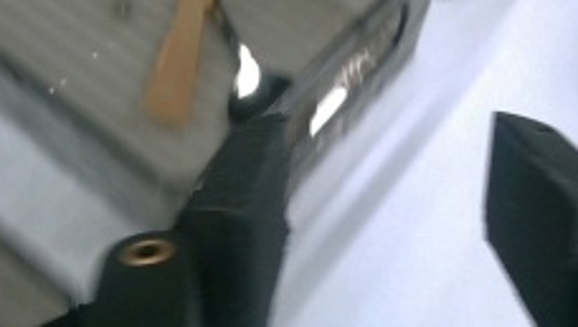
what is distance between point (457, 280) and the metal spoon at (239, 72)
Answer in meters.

About 0.132 meters

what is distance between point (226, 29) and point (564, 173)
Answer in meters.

About 0.218 meters

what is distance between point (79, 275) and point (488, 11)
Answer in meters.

About 0.232 meters

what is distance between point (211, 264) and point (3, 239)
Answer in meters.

About 0.168 meters

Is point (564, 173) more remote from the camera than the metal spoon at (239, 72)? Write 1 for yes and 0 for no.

0

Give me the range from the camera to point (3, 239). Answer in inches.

About 8.4 inches

